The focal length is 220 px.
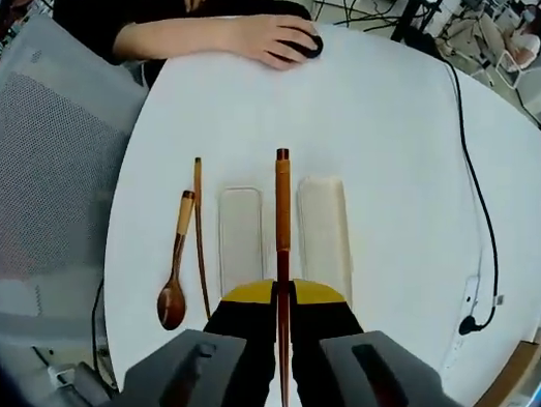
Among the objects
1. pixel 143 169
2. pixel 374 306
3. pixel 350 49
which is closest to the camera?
pixel 374 306

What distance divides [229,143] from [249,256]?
0.473 feet

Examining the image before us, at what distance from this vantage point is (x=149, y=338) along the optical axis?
0.778ft

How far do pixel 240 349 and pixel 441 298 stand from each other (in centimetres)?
33.3

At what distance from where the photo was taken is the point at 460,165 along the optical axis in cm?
26.0

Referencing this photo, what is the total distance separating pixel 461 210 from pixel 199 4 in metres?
0.83

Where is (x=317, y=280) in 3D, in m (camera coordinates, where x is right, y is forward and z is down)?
(0.054, 0.245, 0.092)

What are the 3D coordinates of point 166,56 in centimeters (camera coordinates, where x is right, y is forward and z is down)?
(-19.5, 29.7, -26.0)

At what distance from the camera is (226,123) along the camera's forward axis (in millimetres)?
277

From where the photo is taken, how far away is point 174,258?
0.25 m

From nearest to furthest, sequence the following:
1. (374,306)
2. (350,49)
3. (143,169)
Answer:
1. (374,306)
2. (143,169)
3. (350,49)

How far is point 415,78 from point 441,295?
0.37m

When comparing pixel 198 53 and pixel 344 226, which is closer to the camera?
pixel 344 226

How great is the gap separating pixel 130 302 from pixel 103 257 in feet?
0.32

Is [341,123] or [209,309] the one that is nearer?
[209,309]

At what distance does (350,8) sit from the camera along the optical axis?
1.27 meters

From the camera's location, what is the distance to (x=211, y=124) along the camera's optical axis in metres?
0.28

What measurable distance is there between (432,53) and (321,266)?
2.02 meters

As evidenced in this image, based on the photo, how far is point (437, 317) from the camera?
0.748 feet

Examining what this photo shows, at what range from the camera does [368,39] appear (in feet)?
0.98

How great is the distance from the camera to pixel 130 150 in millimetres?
277

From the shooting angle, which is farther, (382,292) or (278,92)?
(278,92)

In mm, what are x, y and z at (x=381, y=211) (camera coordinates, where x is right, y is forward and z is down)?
(141, 255, 13)
